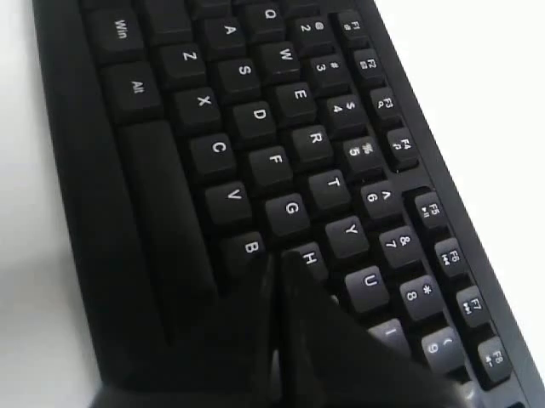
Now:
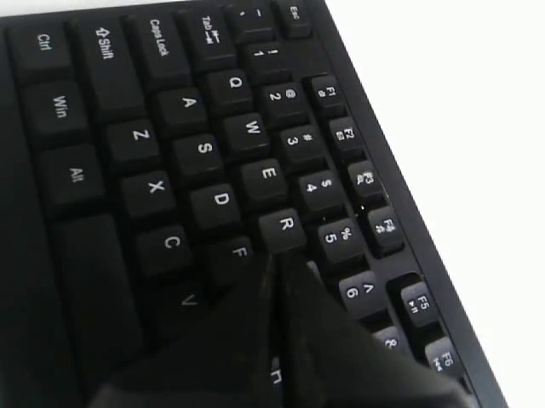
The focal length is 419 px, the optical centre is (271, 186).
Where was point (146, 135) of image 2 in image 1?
[194, 57]
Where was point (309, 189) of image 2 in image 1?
[336, 109]
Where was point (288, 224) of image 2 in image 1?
[317, 138]
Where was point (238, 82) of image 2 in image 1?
[273, 14]
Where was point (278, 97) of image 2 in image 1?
[308, 28]
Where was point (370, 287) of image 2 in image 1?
[388, 194]
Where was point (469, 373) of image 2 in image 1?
[472, 269]
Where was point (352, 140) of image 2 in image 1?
[374, 70]
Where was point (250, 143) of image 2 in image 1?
[283, 68]
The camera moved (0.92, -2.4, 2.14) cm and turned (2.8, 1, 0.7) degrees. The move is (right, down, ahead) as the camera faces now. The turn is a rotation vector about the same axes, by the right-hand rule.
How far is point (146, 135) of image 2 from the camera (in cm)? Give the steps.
Match in image 1: (194, 57)
Lens distortion: small
Corrected for the turn = (194, 57) rotated by (-2.8, -1, -0.7) degrees = (186, 80)
Parallax in y = 80 − 135 = -55 px
Pixels from centre = 80 − 186 = -106 px
Depth = (focal length × move down − pixels from centre × move ahead) / parallax = (419 × (-2.4) − (-106) × 2.14) / (-55) = (-1005.6 − (-226.84)) / (-55) = -778.76 / (-55) = 14.2 cm
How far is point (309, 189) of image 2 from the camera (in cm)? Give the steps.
Match in image 1: (336, 109)
Lens distortion: small
Corrected for the turn = (336, 109) rotated by (-2.8, -1, -0.7) degrees = (327, 129)
Parallax in y = 129 − 189 = -60 px
Pixels from centre = 129 − 186 = -57 px
Depth = (focal length × move down − pixels from centre × move ahead) / parallax = (419 × (-2.4) − (-57) × 2.14) / (-60) = (-1005.6 − (-121.98)) / (-60) = -883.62 / (-60) = 14.7 cm
